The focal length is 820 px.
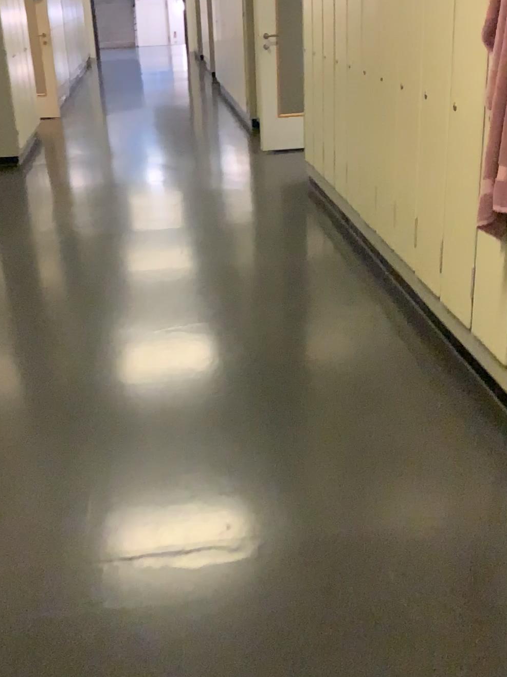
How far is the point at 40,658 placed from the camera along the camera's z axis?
1929mm

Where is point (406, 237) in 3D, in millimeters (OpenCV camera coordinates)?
(692, -456, 3685)

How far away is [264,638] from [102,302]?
7.68ft

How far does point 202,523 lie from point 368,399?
3.02 ft

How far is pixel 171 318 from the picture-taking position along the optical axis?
3781 mm

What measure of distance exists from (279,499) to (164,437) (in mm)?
536

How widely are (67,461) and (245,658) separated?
1.04 m

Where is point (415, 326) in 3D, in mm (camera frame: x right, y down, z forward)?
(709, -56, 3624)

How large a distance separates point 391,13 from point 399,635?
8.84 ft

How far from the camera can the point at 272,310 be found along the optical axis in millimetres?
3828

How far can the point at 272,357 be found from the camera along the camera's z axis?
3.38 meters

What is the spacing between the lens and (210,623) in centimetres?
201

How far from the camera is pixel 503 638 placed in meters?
1.95

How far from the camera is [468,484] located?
8.24ft

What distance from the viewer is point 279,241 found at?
4.75m

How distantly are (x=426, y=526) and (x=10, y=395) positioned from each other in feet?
5.51

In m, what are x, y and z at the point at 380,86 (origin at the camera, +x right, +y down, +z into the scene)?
(0.61, -1.20, 3.87)

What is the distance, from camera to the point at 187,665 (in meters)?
1.89
